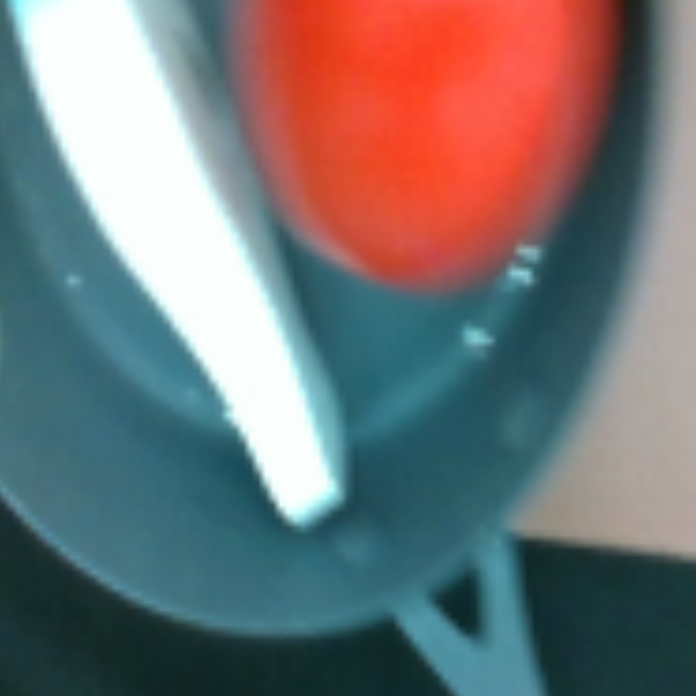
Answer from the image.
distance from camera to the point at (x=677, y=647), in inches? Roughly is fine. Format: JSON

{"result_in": 10}

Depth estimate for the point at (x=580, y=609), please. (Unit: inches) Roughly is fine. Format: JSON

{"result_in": 10}

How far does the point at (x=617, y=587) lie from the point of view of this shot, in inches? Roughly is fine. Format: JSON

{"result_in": 10}

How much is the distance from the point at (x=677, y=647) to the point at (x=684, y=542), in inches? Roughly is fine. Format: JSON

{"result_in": 1}

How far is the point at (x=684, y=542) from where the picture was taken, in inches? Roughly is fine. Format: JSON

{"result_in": 9}

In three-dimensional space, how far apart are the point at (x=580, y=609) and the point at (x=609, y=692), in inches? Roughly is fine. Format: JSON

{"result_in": 1}

